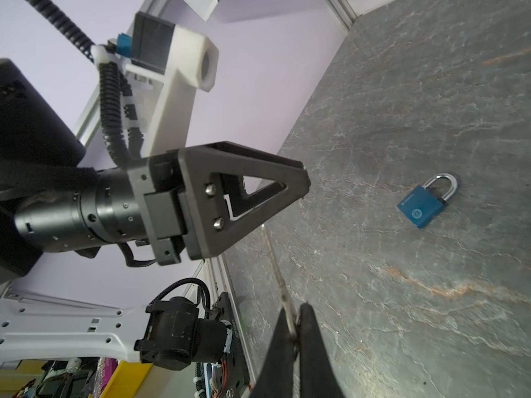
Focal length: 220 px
remaining stroke from fingertips to the padlock at (420,205): 15.3 cm
